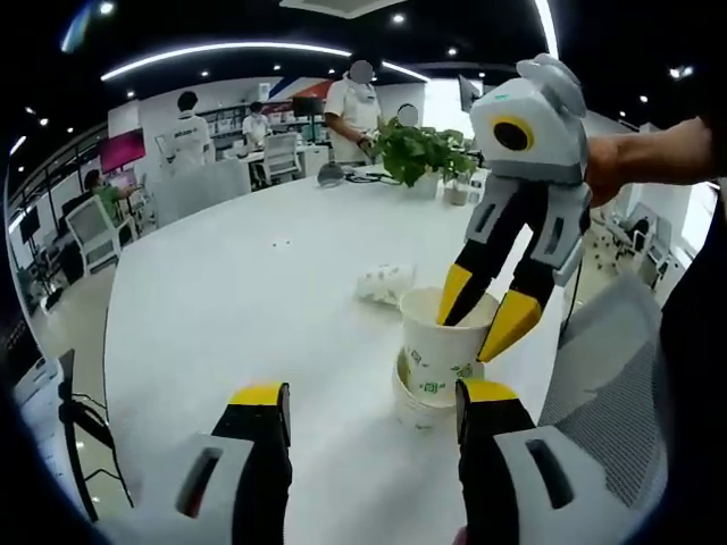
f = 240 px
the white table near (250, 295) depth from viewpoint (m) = 0.39
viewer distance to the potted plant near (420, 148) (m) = 0.70
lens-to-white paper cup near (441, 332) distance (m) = 0.14
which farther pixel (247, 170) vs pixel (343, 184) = pixel (247, 170)
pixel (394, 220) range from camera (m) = 0.67
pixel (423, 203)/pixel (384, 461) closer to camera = pixel (384, 461)
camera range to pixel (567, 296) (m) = 1.57
